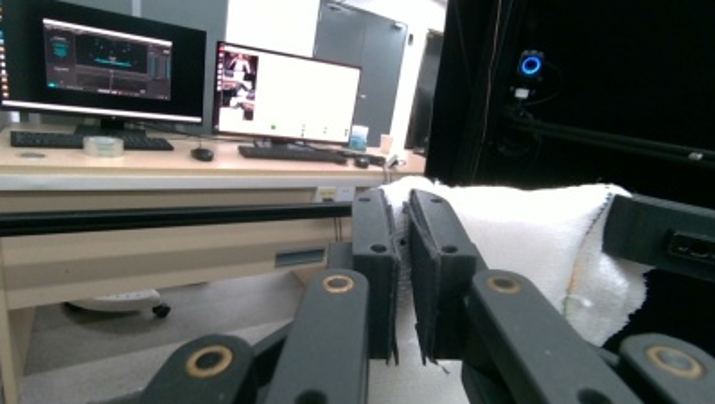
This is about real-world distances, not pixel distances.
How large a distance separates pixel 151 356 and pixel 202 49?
1.153 metres

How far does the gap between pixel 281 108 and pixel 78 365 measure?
118.2 centimetres

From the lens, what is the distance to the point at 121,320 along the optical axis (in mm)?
1577

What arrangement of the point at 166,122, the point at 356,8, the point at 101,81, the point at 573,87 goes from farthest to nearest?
the point at 356,8 → the point at 166,122 → the point at 101,81 → the point at 573,87

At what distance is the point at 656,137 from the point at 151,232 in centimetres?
148.0

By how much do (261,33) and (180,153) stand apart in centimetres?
281.6

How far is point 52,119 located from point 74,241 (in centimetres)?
59.3

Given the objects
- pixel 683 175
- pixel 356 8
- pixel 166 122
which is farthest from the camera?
pixel 356 8

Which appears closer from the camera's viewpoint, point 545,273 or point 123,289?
point 545,273

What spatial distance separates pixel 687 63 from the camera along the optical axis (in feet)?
3.195

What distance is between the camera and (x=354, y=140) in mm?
1941

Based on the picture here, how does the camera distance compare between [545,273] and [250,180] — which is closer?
[545,273]

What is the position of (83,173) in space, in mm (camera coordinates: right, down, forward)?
(-731, -77, 1033)

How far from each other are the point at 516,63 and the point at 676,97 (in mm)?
469

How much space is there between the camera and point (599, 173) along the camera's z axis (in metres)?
1.174

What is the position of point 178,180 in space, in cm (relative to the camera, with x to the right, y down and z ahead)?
(-53.4, -6.5, 116.2)

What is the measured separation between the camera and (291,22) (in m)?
3.857

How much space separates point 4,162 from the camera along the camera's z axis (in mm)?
968

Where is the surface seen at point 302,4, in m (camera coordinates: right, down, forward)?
(-0.545, -1.966, 3.860)

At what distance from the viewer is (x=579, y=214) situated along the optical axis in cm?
15.6

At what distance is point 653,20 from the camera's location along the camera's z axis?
1.030 meters

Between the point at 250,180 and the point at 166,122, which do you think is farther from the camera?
the point at 166,122

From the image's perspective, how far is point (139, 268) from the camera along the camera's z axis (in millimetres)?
1232
